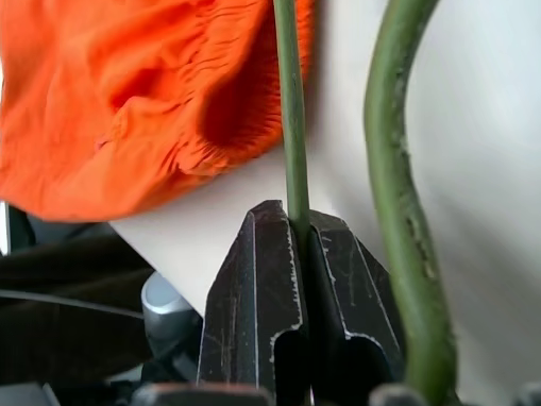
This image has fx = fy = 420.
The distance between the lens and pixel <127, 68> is 15 centimetres.
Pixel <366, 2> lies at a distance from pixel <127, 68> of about 9 centimetres.
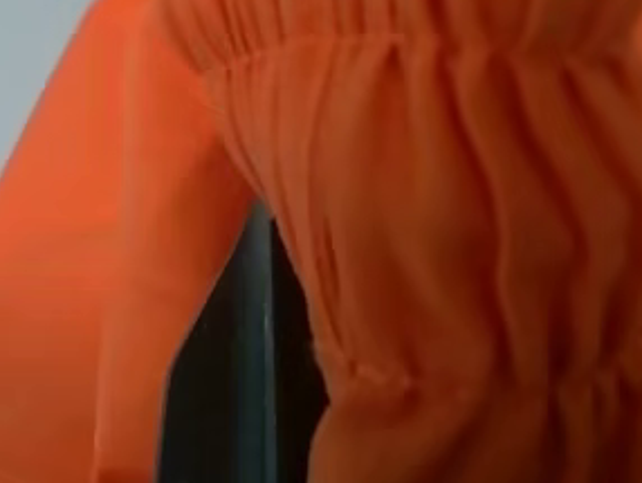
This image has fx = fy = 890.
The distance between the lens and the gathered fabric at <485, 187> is 7 centimetres.
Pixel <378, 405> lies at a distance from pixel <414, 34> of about 3 centimetres.
